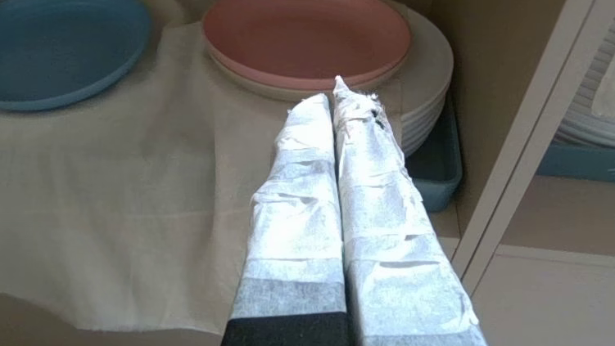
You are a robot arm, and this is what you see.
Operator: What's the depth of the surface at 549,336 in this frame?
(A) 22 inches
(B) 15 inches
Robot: A
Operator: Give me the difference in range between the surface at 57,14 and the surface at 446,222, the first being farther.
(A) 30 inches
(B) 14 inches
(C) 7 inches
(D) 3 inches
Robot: D
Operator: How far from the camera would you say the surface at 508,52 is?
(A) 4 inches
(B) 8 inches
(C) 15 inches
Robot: C
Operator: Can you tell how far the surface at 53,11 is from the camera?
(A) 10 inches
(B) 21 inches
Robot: B
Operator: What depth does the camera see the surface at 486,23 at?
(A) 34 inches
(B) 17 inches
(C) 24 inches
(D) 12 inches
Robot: B
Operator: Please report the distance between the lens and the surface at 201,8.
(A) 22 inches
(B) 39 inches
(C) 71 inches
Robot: A
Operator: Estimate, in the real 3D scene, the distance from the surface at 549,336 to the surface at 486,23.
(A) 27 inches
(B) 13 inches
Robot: B
